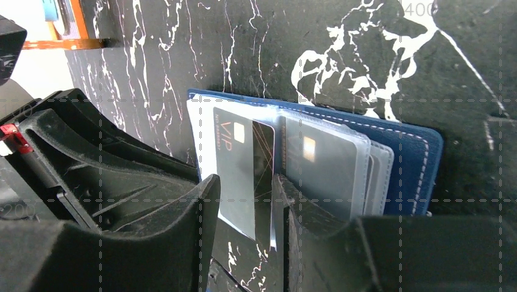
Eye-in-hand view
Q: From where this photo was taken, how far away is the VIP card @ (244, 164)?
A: 16.4 centimetres.
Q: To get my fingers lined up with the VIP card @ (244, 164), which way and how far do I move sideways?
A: Left: 0.1 centimetres.
